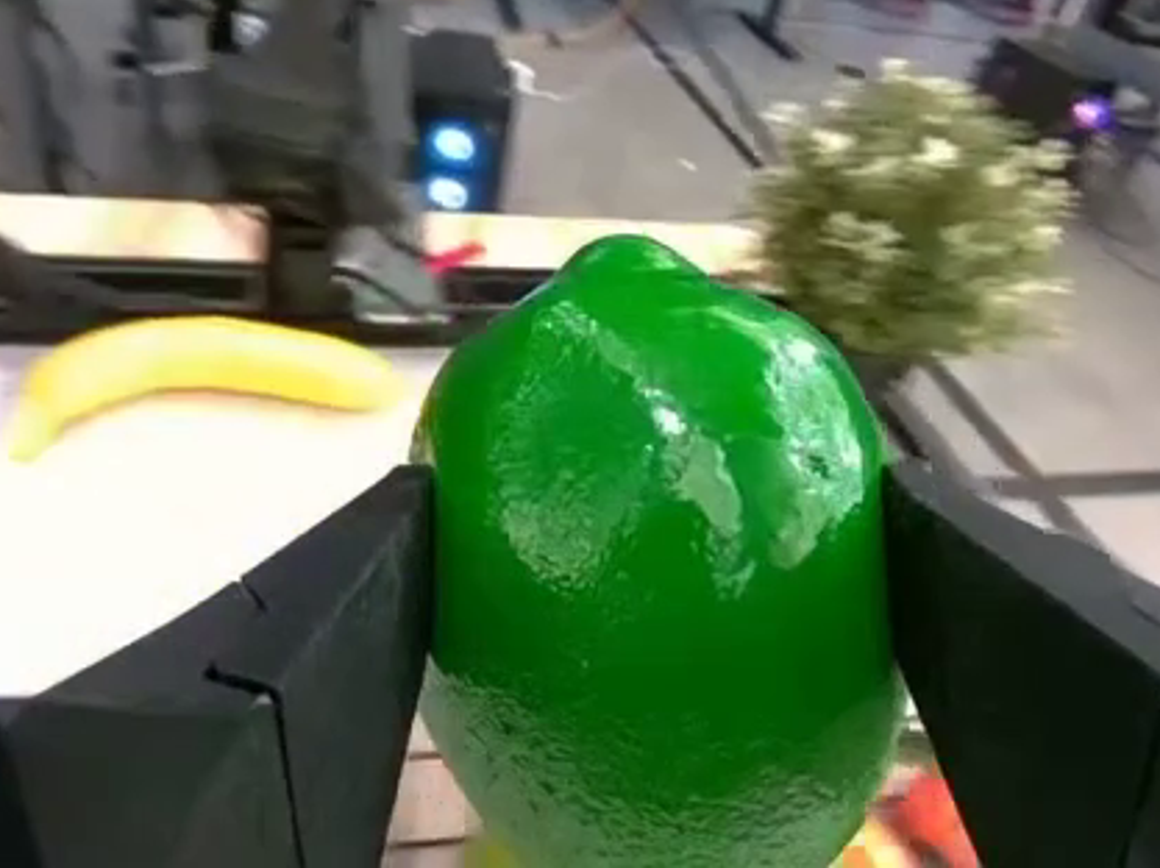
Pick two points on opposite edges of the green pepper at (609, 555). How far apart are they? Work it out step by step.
Physical size ≈ 4.7 cm
Edges: (438, 561), (880, 547)
Apparent size = √((880 − 438)² + (561 − 547)²) = 442 px
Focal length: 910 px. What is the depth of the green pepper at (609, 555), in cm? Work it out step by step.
Distance from the camera = focal length × physical size / apparent size = 910 × 4.7 / 442 = 9.7 cm
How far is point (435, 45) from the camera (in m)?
2.261
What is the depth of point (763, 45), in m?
4.297
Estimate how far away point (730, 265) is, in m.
0.716
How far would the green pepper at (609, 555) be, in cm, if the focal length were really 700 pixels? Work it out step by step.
Distance from the camera = focal length × physical size / apparent size = 700 × 4.7 / 442 = 7.4 cm
